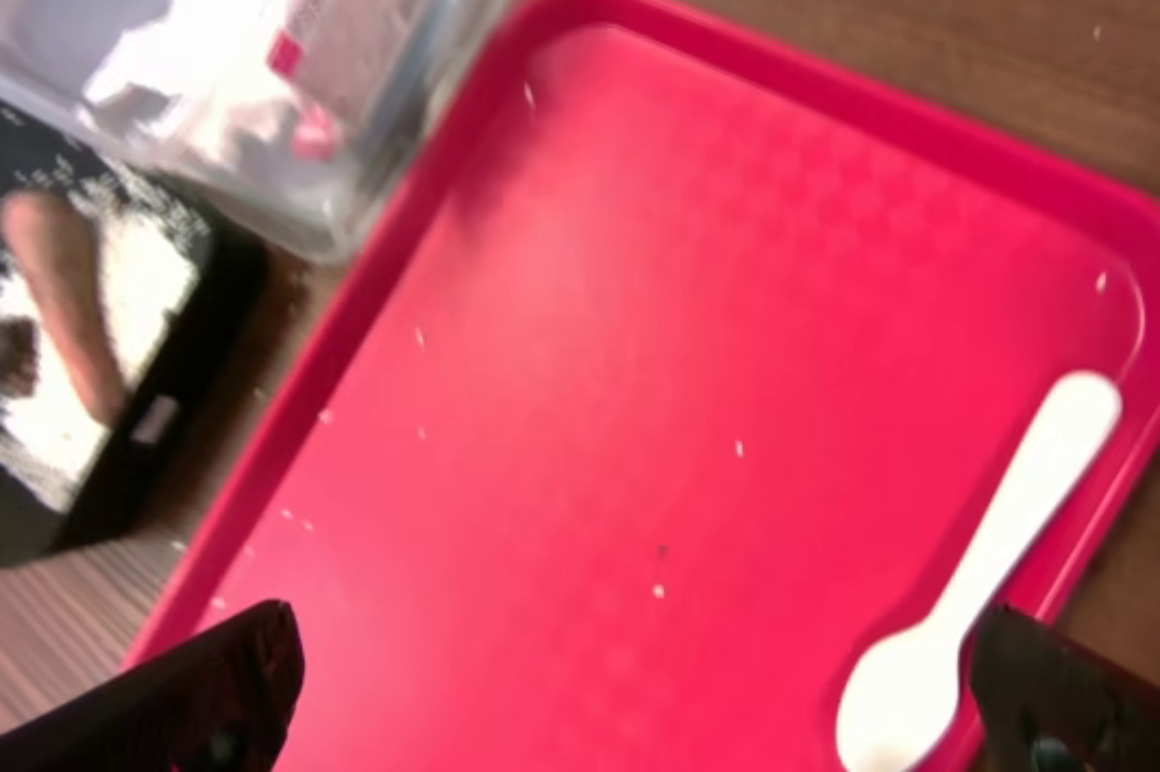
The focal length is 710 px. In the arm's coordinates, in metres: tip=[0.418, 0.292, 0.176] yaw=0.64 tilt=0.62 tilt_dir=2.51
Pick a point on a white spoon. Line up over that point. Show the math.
White spoon: at (899, 694)
Spot straight below the gripper: (734, 547)
Offset right in the image: about 0.057 m
Offset up in the image: about -0.047 m
Image right, in the arm's axes = (cos(yaw), sin(yaw)) = (cos(0.64), sin(0.64)) = (0.802, 0.597)
Image up, in the arm's axes = (-sin(yaw), cos(yaw)) = (-0.597, 0.802)
Move = offset right * image right + offset up * image up = 0.057 * (0.802, 0.597) + (-0.047) * (-0.597, 0.802) = (0.074, -0.004) m
Target = tip + move = (0.418, 0.292) + (0.074, -0.004) = (0.492, 0.288) m
Length of the move = sqrt(0.074^2 + (-0.004)^2) = 0.074 m
Lined up to begin with (within 0.02 m)? 0.074 >= 0.02, so no
